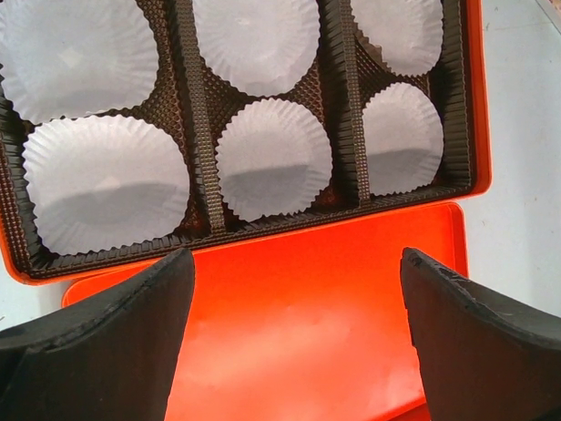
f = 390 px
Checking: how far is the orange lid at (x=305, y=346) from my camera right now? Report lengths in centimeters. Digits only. 31.7
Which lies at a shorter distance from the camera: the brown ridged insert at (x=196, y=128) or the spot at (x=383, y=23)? brown ridged insert at (x=196, y=128)
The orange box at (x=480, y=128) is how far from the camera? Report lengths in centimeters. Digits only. 29.3
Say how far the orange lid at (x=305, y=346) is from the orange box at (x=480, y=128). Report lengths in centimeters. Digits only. 22.1
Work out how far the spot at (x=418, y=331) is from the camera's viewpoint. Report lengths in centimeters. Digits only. 12.4
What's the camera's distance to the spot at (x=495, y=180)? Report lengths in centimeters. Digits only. 37.4
